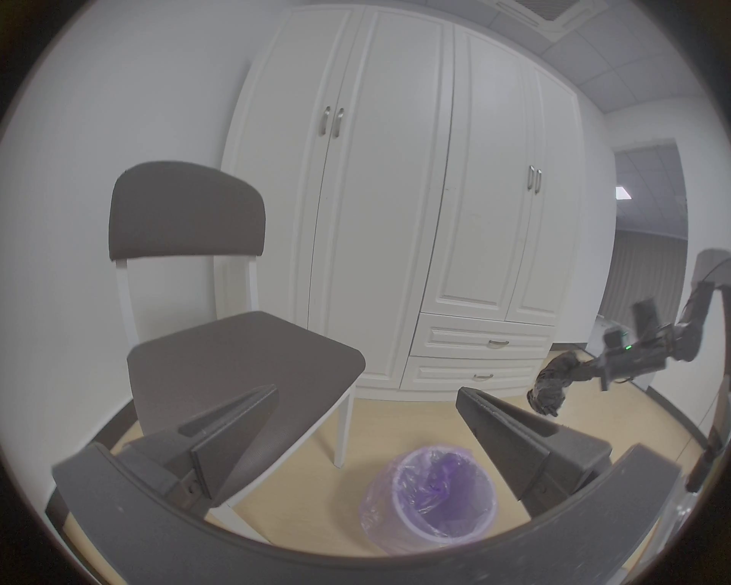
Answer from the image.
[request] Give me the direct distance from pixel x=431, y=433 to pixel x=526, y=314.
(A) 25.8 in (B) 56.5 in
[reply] A
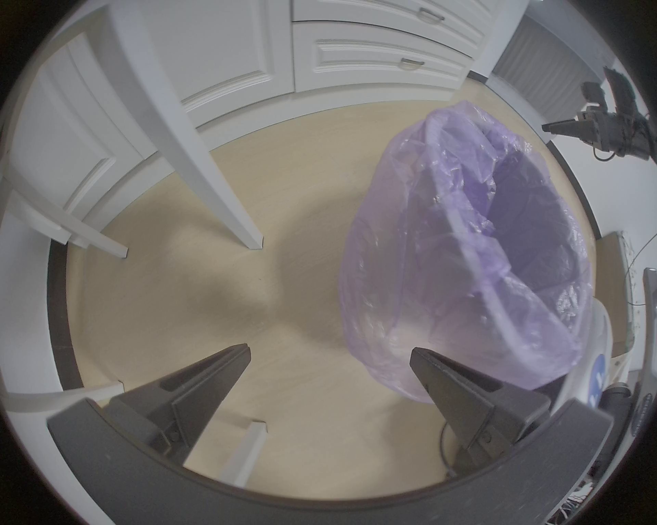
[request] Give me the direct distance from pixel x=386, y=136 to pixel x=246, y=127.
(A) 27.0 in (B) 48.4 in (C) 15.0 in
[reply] C
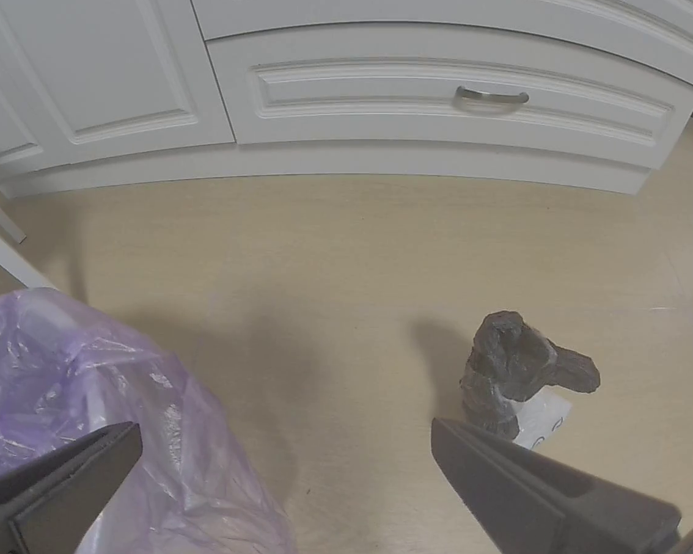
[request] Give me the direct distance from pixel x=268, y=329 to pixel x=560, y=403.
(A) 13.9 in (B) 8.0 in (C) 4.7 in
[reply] A
